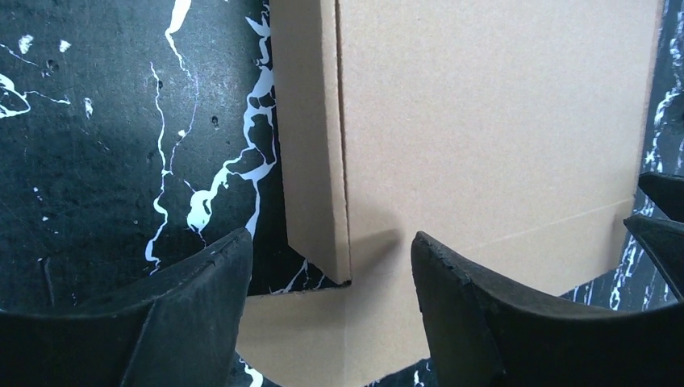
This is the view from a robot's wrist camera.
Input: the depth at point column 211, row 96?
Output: 16.6 cm
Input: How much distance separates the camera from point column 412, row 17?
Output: 14.1 cm
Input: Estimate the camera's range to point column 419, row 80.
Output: 14.7 cm
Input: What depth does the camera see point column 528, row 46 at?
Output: 17.7 cm
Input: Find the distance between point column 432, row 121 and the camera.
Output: 15.4 cm
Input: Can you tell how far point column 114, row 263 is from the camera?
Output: 15.8 cm
